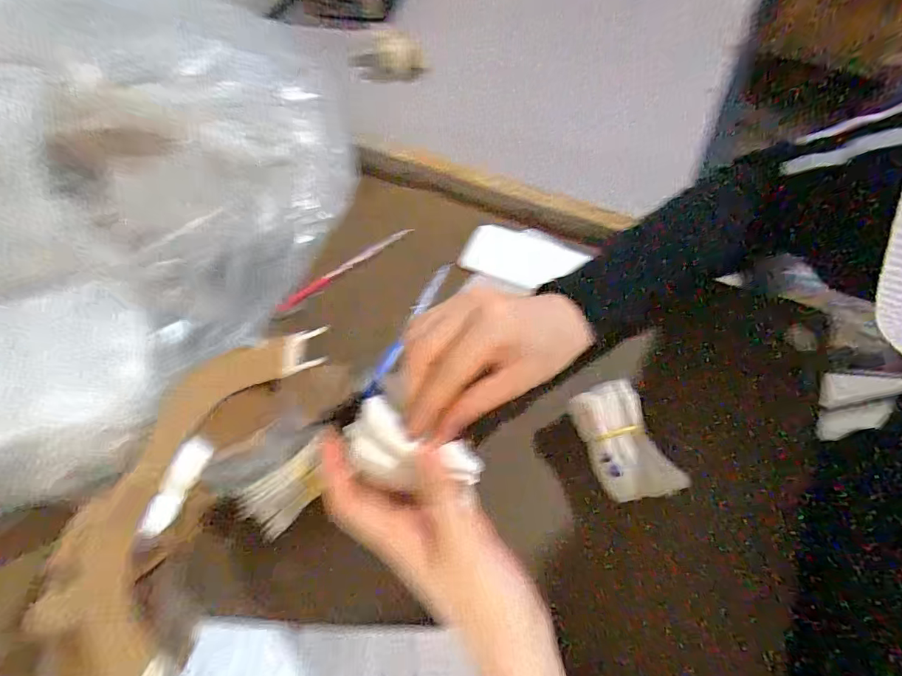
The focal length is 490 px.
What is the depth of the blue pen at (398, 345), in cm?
39.7
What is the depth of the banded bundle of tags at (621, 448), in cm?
32.2
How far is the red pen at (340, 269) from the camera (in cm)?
43.8
